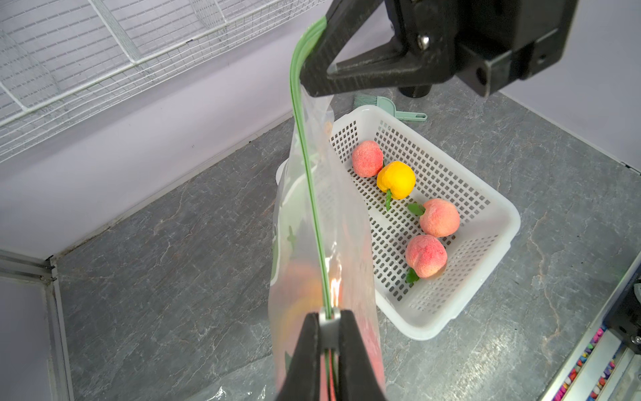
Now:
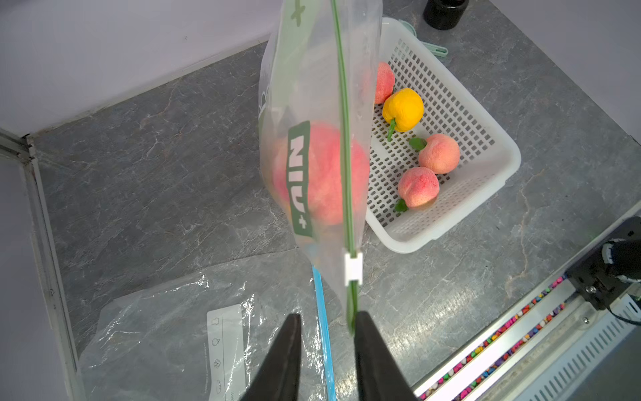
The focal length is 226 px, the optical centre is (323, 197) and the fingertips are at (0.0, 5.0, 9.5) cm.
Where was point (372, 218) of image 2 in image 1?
[383, 300]
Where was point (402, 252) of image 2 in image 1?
[423, 339]
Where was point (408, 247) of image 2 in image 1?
[428, 333]
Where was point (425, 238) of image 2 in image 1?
[443, 318]
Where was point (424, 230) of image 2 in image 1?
[440, 308]
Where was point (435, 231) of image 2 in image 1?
[453, 308]
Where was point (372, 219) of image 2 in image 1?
[383, 301]
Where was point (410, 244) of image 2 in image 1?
[429, 329]
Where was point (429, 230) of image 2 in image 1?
[446, 308]
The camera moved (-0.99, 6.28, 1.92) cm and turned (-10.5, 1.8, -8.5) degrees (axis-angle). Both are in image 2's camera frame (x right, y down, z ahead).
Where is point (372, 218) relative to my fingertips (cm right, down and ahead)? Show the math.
In image 1: (383, 300)
Lens distortion: small, but non-square pixels can throw off triangulation
Depth by eye ≈ 31.4 cm
Right of the camera ≈ 6.9 cm
Down from the camera ≈ 2.7 cm
Offset = (right, down, depth) - fingertips = (6.9, 2.7, 31.4) - (0.0, 5.0, 9.5) = (6.9, -2.3, 21.9) cm
Between the fingers? no
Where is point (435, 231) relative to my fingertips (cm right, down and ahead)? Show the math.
In image 1: (453, 308)
Lens distortion: small, but non-square pixels can throw off triangulation
Depth by eye ≈ 30.7 cm
Right of the camera ≈ 15.3 cm
Down from the camera ≈ 4.3 cm
Offset = (right, down, depth) - fingertips = (15.3, 4.3, 30.7) - (0.0, 5.0, 9.5) = (15.3, -0.7, 21.2) cm
Between the fingers? no
